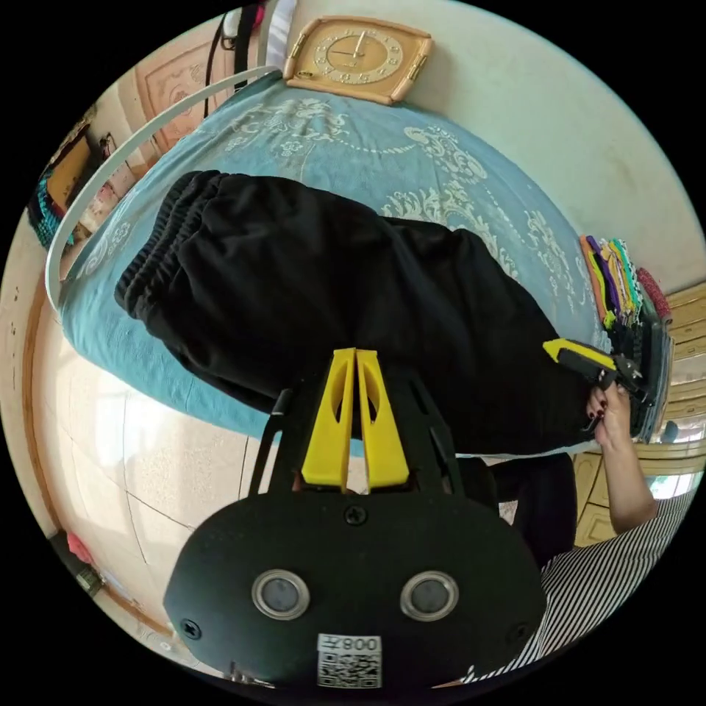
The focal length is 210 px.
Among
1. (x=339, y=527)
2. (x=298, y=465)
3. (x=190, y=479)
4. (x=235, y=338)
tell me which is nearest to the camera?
(x=339, y=527)

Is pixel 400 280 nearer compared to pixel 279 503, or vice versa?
pixel 279 503

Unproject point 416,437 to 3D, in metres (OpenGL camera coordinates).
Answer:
(0.022, -0.030, -0.073)

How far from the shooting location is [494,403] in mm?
200

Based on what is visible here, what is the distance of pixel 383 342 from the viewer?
0.564 ft

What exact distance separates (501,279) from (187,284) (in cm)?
32.5

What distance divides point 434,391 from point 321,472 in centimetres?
14.5

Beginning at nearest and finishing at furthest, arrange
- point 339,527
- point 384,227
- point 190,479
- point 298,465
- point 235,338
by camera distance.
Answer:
point 339,527 → point 298,465 → point 235,338 → point 384,227 → point 190,479

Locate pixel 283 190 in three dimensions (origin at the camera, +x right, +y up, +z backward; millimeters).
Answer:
(-63, 143, -136)

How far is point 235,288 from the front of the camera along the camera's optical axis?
0.410 feet

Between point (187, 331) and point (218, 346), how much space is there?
0.026m

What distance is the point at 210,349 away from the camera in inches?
4.61

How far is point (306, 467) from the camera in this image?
63mm

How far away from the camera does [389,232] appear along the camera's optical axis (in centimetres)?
17.4

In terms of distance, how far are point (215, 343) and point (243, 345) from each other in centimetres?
1.9

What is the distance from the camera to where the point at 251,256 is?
0.413ft

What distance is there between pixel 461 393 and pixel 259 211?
0.797ft

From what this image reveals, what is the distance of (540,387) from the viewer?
0.732 feet

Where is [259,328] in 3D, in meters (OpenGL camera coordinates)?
(-0.069, 0.021, -0.135)

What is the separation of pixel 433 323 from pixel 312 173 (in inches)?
9.10

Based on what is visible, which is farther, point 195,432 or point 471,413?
point 195,432

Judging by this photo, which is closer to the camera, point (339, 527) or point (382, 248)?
point (339, 527)

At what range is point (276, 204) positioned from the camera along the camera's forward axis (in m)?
0.134
